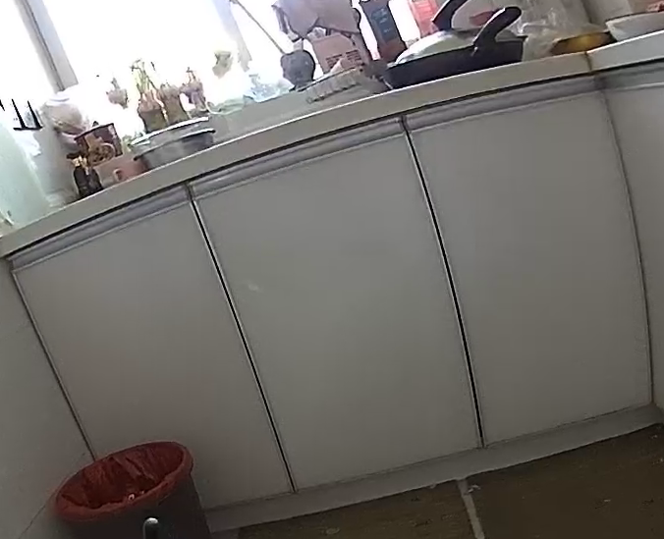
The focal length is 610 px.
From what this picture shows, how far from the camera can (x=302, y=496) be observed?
1.201 m

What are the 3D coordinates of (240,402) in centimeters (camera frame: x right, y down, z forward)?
(-17.6, 25.5, 113.7)

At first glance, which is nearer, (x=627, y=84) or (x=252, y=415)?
(x=627, y=84)

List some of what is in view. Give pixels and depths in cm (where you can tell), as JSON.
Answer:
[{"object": "lined waste bin", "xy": [132, 485]}, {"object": "black frying pan", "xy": [451, 49], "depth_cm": 114.1}, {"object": "pale countertop", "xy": [658, 49]}]

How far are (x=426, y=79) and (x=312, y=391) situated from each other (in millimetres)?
667

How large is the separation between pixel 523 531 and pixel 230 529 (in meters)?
0.633

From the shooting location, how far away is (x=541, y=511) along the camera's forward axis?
1042mm

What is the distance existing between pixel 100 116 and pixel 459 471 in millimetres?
1285

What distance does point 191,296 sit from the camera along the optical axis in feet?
3.587

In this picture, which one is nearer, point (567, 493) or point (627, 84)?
point (627, 84)

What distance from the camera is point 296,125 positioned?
1.028 m

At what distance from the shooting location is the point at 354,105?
1023mm

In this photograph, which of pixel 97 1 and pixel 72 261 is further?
pixel 97 1

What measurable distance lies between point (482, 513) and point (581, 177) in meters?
0.654

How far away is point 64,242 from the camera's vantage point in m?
1.069

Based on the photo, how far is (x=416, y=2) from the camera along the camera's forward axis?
1.525 metres

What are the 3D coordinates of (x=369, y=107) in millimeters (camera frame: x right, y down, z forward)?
(76, -279, 1024)

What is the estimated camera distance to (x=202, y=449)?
1.162m
